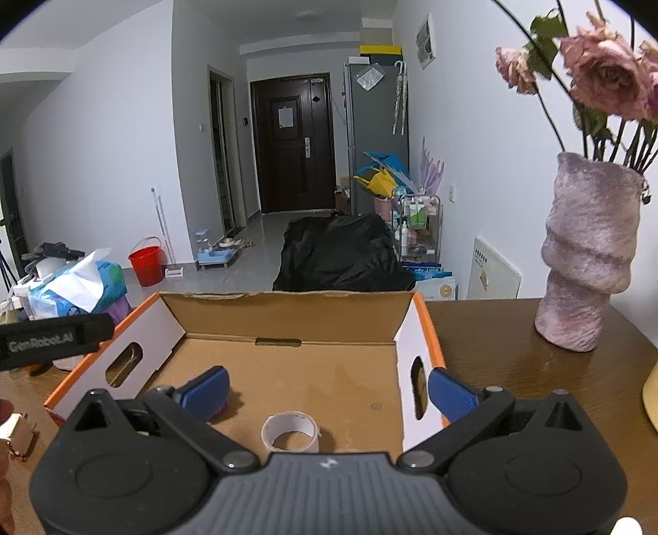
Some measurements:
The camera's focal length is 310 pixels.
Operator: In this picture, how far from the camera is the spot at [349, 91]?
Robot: about 7.6 ft
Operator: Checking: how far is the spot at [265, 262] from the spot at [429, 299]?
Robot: about 5.5 ft
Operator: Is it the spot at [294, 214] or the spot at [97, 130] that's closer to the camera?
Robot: the spot at [97, 130]
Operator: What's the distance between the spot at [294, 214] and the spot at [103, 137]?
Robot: about 9.5 ft
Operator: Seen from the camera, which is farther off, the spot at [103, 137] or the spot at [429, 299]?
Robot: the spot at [103, 137]
